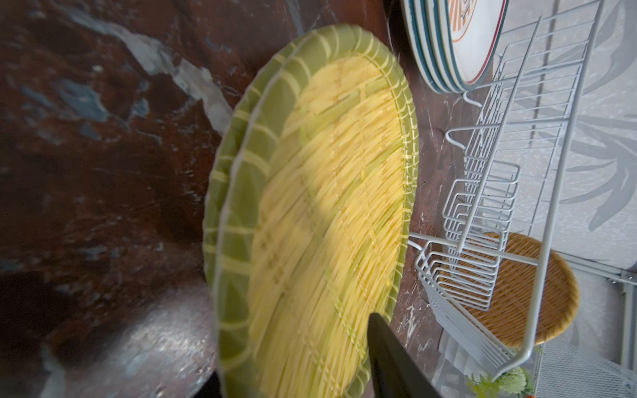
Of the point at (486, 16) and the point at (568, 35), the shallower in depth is the point at (486, 16).
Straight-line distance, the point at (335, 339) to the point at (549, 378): 88.8 centimetres.
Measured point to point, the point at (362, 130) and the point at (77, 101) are 11.8 centimetres apart.
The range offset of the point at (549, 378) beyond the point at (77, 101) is 55.9 centimetres.
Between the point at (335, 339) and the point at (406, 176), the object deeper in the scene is the point at (406, 176).
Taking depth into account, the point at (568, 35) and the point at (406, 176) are 45.9 centimetres apart.
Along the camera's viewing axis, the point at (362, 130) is 13.3 centimetres out.
